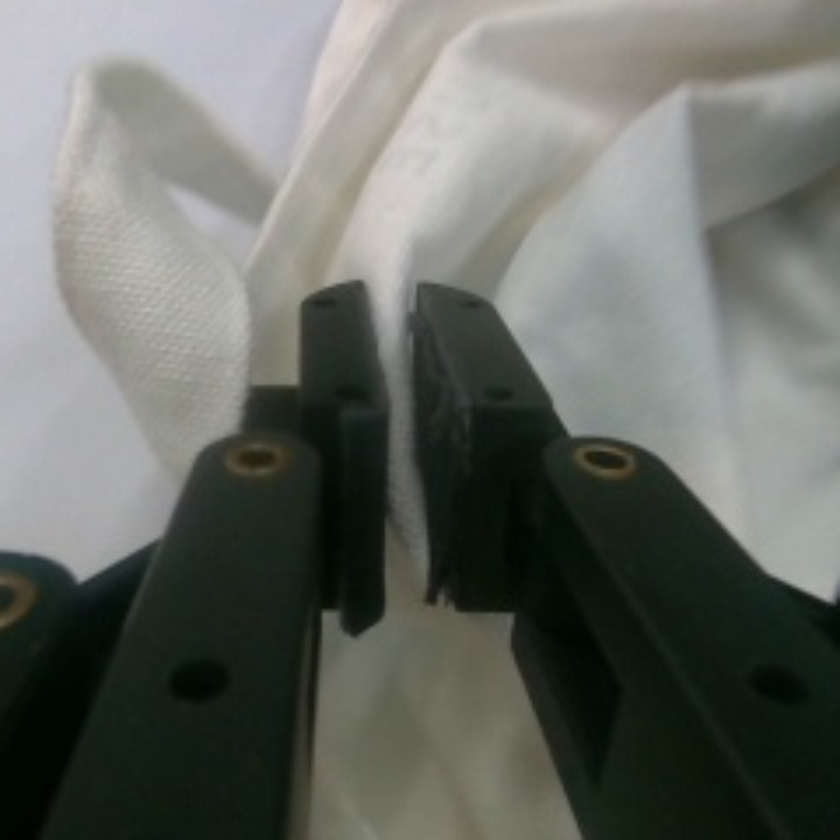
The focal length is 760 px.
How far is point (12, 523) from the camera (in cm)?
17.8
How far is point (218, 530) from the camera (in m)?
0.069
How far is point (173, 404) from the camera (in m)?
0.105
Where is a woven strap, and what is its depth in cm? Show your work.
Pixel: (134, 299)
Endpoints: (58, 256), (241, 284)
Size in pixels = sqrt((241 - 58)^2 + (284 - 256)^2) = 185 px
Actual size: about 2.5 cm
Distance from the camera = focal length * actual size / size in pixels = 760 * 2.5 / 185 = 10.3 cm
